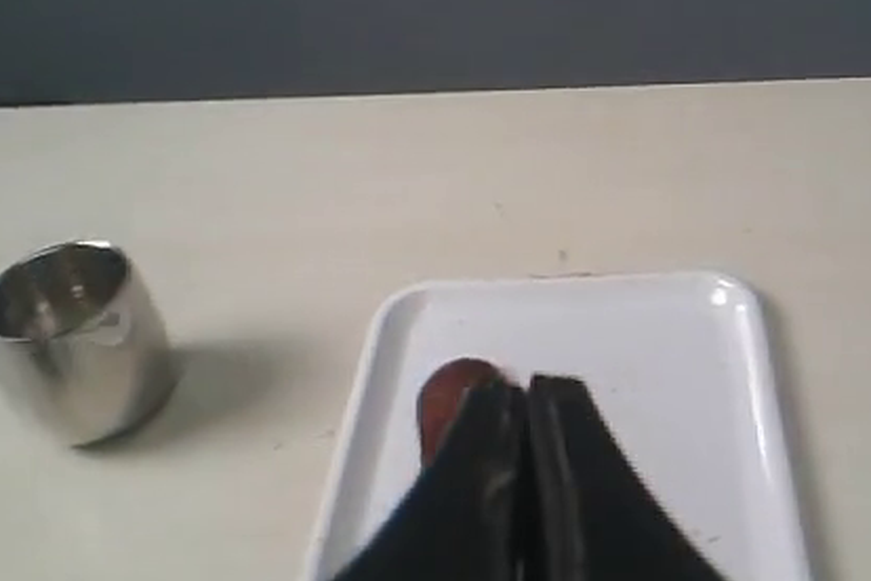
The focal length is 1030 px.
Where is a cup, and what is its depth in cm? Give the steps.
Pixel: (70, 346)
Edges: (31, 255), (120, 432)
Span in pixels = sqrt((120 - 31)**2 + (432 - 255)**2) = 198 px
Real span ~ 9.5 cm
Depth = focal length * real span / span in pixels = 1030 * 9.5 / 198 = 49.4 cm
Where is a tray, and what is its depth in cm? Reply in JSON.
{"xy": [670, 350], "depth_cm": 50.3}
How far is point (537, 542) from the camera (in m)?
0.091
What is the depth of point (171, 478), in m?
0.476
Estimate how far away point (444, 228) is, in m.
0.605
